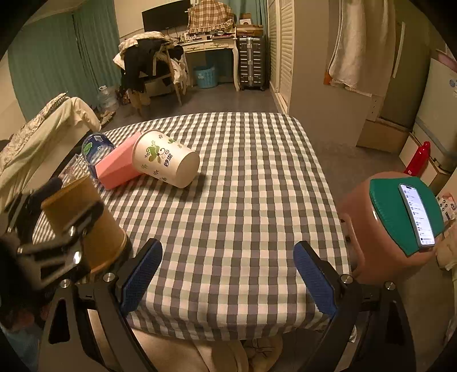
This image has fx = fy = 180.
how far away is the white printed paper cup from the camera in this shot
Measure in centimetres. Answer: 20.7 cm
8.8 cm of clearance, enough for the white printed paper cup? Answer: yes
